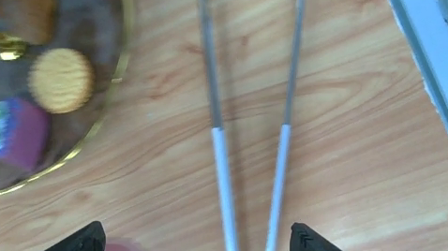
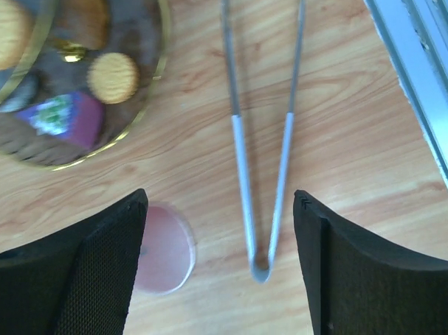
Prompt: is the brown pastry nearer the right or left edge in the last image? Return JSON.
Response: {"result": "left"}

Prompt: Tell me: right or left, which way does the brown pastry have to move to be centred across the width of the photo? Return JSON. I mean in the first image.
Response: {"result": "right"}

